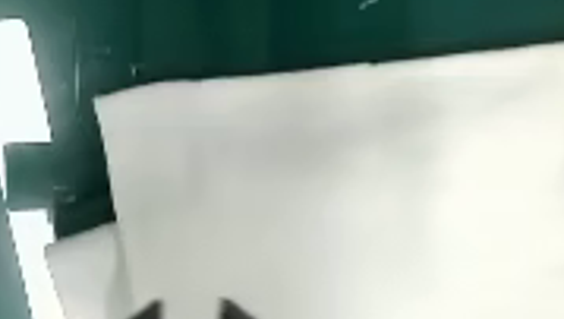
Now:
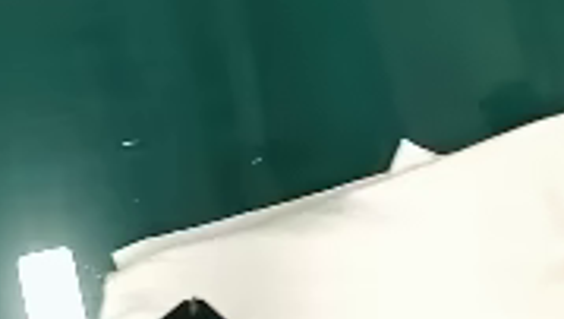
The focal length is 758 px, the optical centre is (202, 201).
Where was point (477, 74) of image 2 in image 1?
out of view
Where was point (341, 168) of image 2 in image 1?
[521, 28]
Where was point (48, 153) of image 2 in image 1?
out of view
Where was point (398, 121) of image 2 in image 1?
out of view
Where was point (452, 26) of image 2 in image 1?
out of view
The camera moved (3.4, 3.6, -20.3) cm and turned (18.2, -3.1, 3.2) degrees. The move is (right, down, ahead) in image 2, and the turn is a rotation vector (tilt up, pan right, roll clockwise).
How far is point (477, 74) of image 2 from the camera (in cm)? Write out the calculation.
In image 1: out of view, so can't triangulate
Estimated depth ≈ 46.4 cm
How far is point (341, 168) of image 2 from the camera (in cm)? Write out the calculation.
In image 1: (521, 28)
Lens distortion: small
With the camera's turn undone = (521, 28) rotated by (-18.2, 3.1, -3.2) degrees = (558, 252)
Disparity in x = 558 - 341 = 217 px
Pixels from centre = 558 - 202 = 356 px
Depth = (focal length · move right - pixels from centre · move ahead) / disparity = (758 · 3.4 - 356 · (-20.3)) / 217 = (2577.2 - (-7226.8)) / 217 = 9804 / 217 = 45.2 cm
